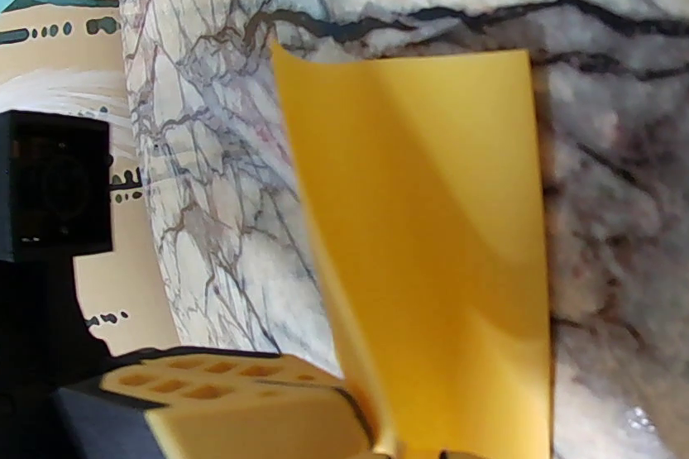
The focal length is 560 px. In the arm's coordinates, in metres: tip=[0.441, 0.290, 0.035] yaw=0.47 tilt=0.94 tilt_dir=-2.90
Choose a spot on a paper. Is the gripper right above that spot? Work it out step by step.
Paper: at (440, 222)
Where the gripper would land: (543, 368)
Error right in the picture ≈ -0.032 m
Error up in the picture ≈ 0.023 m
Picture right, in the arm's axes = (cos(yaw), sin(yaw)) = (cos(0.47), sin(0.47)) = (0.892, 0.453)
Picture up, in the arm's axes = (-sin(yaw), cos(yaw)) = (-0.453, 0.892)
Move = error right * picture right + error up * picture up = -0.032 * (0.892, 0.453) + 0.023 * (-0.453, 0.892) = (-0.039, 0.006) m
Target = tip + move = (0.441, 0.290) + (-0.039, 0.006) = (0.402, 0.296) m
Length of the move = sqrt((-0.039)^2 + 0.006^2) = 0.039 m
Lined up (within 0.02 m)? 0.039 >= 0.02, so no
